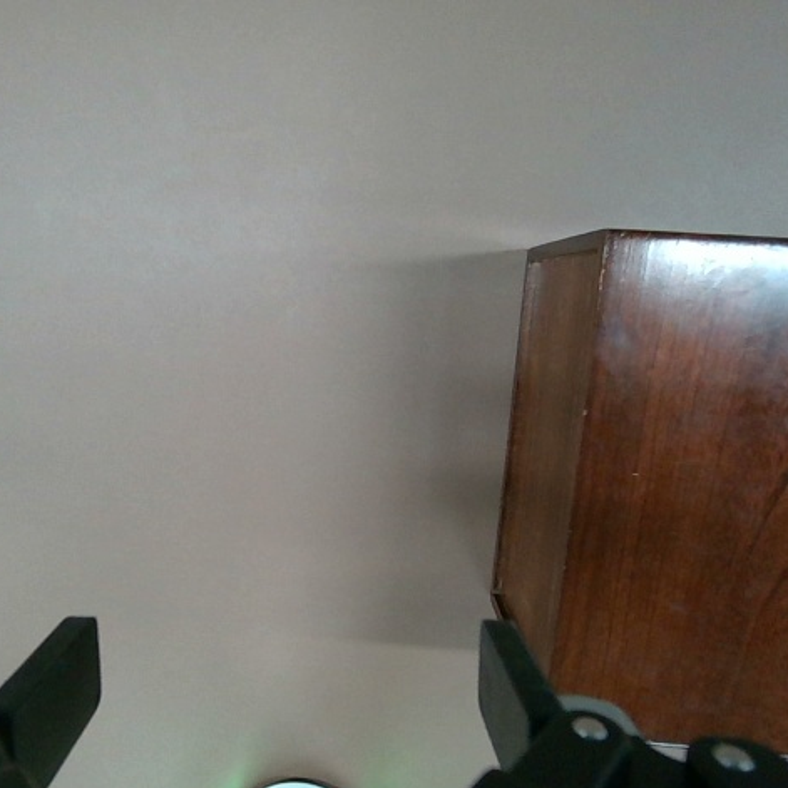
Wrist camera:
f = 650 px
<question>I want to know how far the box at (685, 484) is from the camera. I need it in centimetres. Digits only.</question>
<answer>41.1</answer>
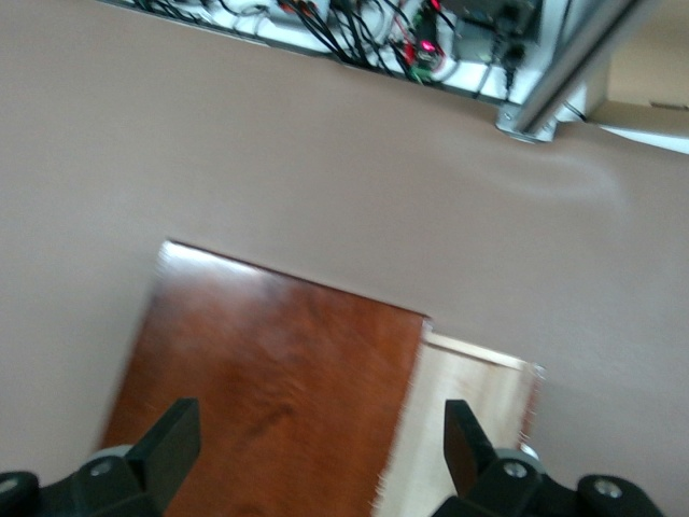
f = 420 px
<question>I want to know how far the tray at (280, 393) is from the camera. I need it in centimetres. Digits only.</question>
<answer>36.9</answer>
